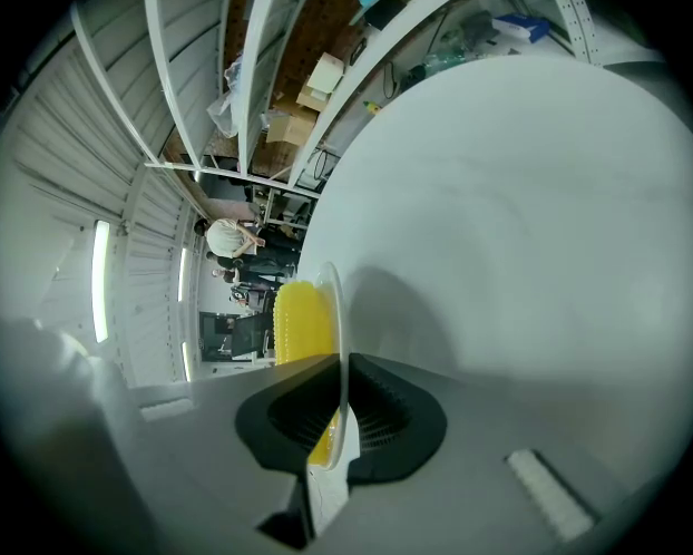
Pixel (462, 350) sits 72 millimetres from the camera.
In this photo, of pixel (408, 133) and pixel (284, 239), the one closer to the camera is pixel (408, 133).
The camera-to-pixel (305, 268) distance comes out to 306 millimetres.
